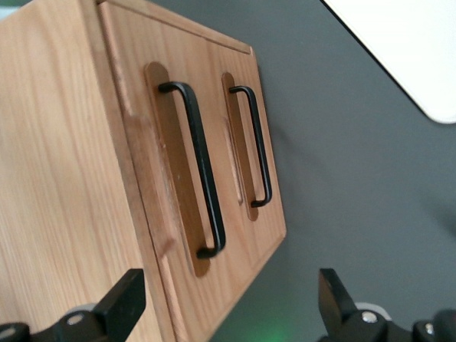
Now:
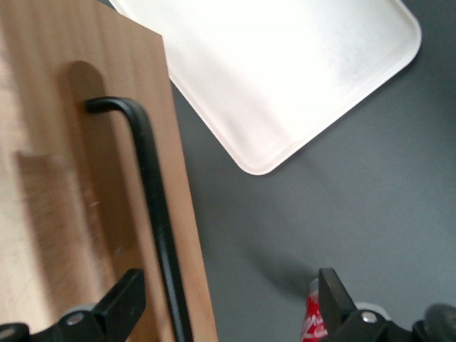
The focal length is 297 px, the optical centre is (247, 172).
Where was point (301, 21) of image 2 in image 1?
out of view
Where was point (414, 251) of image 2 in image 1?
out of view
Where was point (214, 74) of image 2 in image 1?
[404, 24]
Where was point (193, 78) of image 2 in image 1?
[379, 31]
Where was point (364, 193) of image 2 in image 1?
out of view
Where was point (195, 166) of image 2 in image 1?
[373, 119]
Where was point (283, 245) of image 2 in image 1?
out of view
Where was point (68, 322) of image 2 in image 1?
on the gripper
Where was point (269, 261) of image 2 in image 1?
[451, 211]
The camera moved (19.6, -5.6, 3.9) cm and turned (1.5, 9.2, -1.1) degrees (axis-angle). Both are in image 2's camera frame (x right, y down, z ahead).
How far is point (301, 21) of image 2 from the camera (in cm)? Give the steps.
In image 1: out of view, so can't triangulate
Estimated depth ~ 35.3 cm
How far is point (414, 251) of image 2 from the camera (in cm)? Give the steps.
In image 1: out of view, so can't triangulate
Estimated depth ~ 37.2 cm
